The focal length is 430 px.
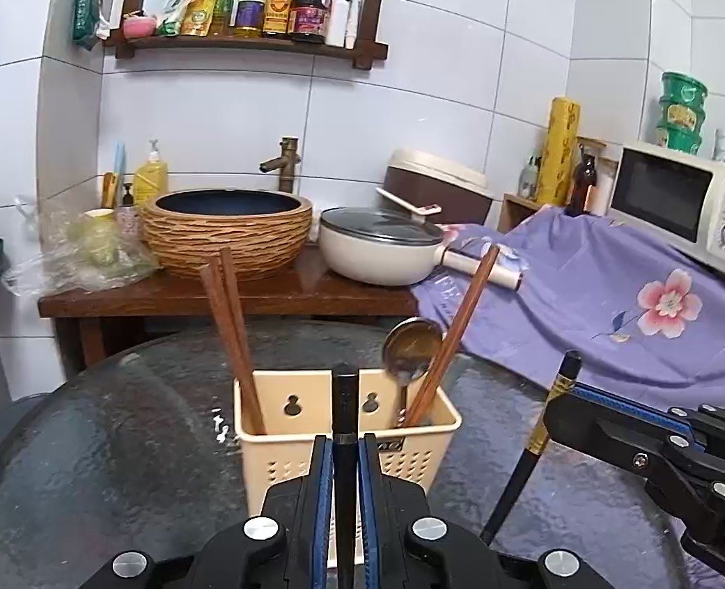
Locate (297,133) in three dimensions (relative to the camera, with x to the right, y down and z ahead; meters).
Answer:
(-0.180, -0.459, 1.142)

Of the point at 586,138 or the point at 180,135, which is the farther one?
the point at 586,138

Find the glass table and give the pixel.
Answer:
(105, 460)

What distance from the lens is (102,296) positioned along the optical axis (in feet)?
2.379

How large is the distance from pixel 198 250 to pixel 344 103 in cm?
64.8

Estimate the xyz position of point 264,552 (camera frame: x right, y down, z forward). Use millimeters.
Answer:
(-18, 48, 69)

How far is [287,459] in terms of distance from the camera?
237mm

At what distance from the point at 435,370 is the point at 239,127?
40.20 inches

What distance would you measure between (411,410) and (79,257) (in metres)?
0.764

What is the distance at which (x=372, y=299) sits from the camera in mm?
872

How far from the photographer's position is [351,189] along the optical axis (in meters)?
1.250

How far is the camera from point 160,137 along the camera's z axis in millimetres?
1031

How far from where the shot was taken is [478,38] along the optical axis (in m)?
1.157

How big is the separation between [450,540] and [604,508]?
454mm

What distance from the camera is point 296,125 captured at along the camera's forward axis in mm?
1132

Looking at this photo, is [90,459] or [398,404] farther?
[90,459]

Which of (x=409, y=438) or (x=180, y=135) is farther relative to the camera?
(x=180, y=135)

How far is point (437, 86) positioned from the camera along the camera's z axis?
1.192 meters
